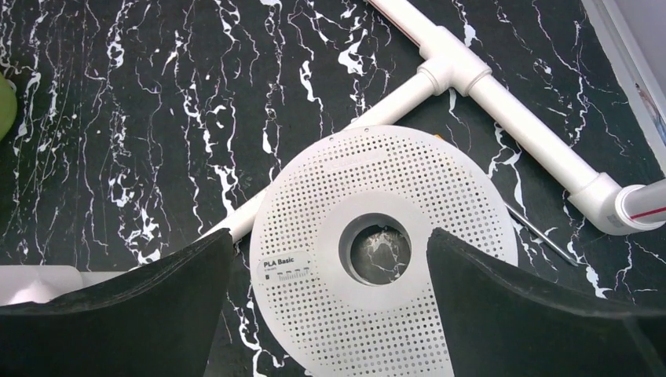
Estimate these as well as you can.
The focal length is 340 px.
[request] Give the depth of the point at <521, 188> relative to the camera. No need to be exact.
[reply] Approximately 0.31m
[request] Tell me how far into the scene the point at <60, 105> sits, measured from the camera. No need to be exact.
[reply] Approximately 0.45m
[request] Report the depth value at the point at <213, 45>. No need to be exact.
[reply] Approximately 0.42m
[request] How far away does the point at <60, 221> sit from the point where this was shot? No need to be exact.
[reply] Approximately 0.40m
